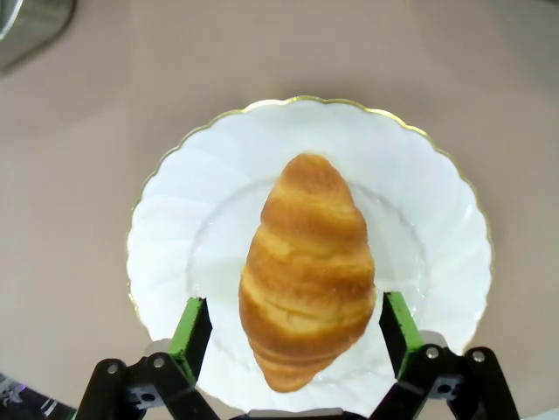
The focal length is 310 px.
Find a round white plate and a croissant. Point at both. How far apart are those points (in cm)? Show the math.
Round white plate: at (196, 213), depth ≈ 16.4 cm
Croissant: at (307, 292), depth ≈ 13.0 cm
Difference in the image plane ≈ 6.5 cm
Depth difference = 16.4 - 13.0 = 3.4 cm
Distance = √(difference in the image plane² + depth difference²) = √(6.5² + 3.4²) = 7.3 cm
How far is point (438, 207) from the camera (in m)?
0.143
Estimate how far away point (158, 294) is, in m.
0.185
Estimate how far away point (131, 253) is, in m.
0.176
